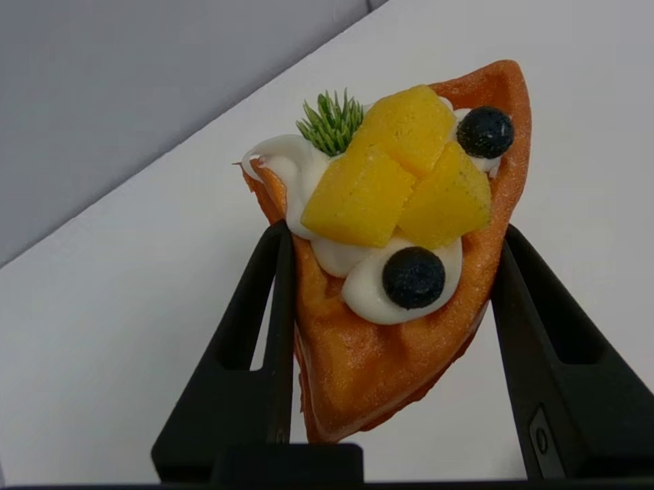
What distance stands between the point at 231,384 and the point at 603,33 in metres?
0.33

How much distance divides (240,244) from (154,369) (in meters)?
0.10

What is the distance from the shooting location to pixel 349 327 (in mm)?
106

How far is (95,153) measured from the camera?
33.0cm

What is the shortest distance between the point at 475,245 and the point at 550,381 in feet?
0.12

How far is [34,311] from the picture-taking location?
0.35 metres

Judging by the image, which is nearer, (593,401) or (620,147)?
(593,401)

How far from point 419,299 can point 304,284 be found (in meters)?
0.03

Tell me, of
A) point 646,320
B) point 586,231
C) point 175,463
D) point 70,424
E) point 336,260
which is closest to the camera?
point 175,463

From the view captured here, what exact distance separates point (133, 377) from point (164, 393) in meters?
0.03

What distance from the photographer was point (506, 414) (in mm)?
238

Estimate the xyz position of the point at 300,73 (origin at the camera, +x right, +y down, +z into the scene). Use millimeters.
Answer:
(-20, -133, 343)

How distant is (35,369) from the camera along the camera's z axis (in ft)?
1.10

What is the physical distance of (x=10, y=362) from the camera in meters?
0.34

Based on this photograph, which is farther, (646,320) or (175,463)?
(646,320)

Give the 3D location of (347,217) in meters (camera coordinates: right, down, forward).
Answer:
(0.005, -0.006, 0.097)

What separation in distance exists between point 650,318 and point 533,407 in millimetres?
200

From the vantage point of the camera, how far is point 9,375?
0.34m

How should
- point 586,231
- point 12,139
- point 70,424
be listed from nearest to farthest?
point 586,231 < point 12,139 < point 70,424

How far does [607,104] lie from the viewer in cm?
26.9

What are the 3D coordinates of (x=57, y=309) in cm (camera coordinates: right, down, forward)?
(-20.2, 4.9, 34.5)

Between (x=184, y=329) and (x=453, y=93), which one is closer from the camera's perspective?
(x=453, y=93)

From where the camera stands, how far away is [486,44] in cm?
30.5
